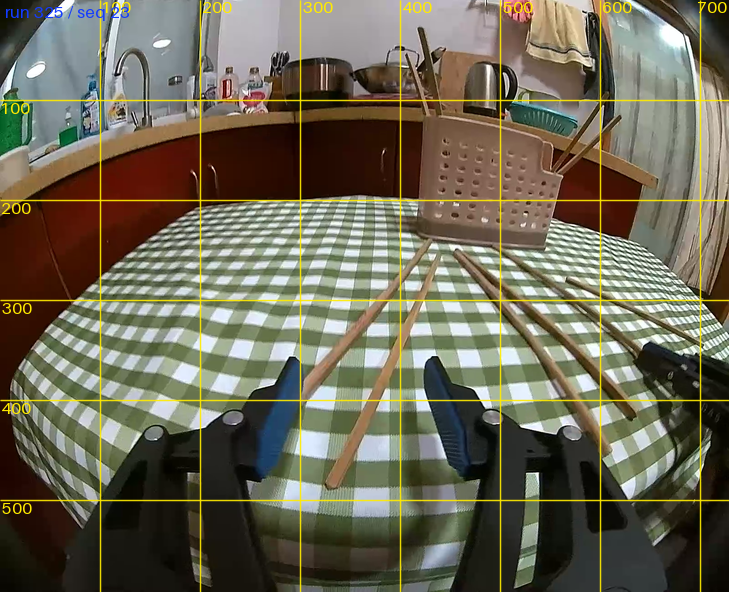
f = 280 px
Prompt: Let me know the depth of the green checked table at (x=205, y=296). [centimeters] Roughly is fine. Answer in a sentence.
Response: The z-distance from the camera to the green checked table at (x=205, y=296) is 21 centimeters.

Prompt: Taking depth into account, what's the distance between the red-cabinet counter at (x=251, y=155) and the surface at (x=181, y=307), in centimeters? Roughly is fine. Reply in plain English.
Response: Straight-line distance, the red-cabinet counter at (x=251, y=155) to the surface at (x=181, y=307): 65 centimeters.

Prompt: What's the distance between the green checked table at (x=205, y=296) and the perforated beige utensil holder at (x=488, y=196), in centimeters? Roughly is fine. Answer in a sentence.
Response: The green checked table at (x=205, y=296) and the perforated beige utensil holder at (x=488, y=196) sit about 31 centimeters from each other.

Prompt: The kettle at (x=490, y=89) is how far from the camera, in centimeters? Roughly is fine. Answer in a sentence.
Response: As far as I can tell, the kettle at (x=490, y=89) is 65 centimeters from the camera.

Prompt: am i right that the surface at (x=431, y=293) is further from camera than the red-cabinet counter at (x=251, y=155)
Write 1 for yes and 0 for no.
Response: 0

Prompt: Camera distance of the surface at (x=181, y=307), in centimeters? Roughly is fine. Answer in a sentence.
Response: In camera coordinates, the surface at (x=181, y=307) has a depth of 19 centimeters.

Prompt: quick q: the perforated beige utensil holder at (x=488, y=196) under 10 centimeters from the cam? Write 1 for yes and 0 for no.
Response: 0

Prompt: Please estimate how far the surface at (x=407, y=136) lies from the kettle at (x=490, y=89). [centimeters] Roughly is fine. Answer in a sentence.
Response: The Euclidean distance from the surface at (x=407, y=136) to the kettle at (x=490, y=89) measures 36 centimeters.

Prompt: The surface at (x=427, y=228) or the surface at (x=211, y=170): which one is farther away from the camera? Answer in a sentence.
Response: Out of the surface at (x=427, y=228) and the surface at (x=211, y=170), the one further from the camera is the surface at (x=211, y=170).

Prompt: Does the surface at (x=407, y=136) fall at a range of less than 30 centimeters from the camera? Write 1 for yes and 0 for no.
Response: 0

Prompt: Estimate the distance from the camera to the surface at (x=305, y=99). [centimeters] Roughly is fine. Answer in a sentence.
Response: The camera is separated from the surface at (x=305, y=99) by 82 centimeters.

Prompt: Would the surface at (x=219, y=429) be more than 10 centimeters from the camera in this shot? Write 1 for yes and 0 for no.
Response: 0

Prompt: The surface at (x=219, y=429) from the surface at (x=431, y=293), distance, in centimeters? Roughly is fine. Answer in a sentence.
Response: The distance of the surface at (x=219, y=429) from the surface at (x=431, y=293) is about 19 centimeters.

